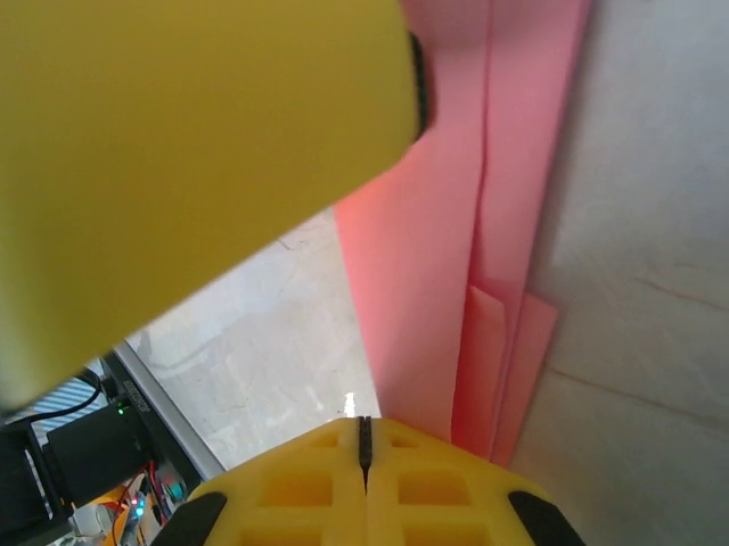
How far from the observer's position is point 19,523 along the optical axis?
28.2 cm

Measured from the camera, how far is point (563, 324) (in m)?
0.066

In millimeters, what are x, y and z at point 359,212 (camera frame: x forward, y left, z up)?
(89, 0, 12)

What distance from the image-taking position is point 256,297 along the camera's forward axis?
14.2cm

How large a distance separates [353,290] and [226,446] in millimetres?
163

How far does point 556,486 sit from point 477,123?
0.062m

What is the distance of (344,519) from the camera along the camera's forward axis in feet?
0.184

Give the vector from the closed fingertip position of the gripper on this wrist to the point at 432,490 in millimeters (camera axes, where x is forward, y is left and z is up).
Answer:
(-22, -10, 1)

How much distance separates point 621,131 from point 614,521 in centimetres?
5.9

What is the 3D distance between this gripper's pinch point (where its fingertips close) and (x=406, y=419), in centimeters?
1.0

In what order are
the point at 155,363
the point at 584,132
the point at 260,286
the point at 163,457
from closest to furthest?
1. the point at 584,132
2. the point at 260,286
3. the point at 155,363
4. the point at 163,457

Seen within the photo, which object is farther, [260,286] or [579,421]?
[260,286]

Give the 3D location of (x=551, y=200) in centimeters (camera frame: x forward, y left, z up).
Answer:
(6.1, -2.6, 1.0)

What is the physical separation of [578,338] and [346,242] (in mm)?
49

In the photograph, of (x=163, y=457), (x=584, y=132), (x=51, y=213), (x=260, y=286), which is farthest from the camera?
(x=163, y=457)

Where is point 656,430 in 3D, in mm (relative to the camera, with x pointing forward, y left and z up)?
(60, -40, -21)

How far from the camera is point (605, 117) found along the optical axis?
0.053 m

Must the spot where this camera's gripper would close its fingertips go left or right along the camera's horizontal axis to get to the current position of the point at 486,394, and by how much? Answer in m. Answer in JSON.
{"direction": "right", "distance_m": 0.021}

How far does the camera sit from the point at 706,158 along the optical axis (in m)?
0.047

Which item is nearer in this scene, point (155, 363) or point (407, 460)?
point (407, 460)

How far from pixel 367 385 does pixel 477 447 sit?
3.3 cm

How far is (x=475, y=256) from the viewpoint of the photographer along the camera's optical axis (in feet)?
0.238

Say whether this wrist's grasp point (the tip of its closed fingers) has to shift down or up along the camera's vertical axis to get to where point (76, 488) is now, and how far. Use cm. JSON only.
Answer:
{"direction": "down", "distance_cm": 11.7}

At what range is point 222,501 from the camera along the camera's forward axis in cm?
6.1

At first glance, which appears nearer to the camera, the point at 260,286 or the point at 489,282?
the point at 489,282

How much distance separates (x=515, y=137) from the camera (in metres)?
0.062

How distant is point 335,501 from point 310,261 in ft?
0.204
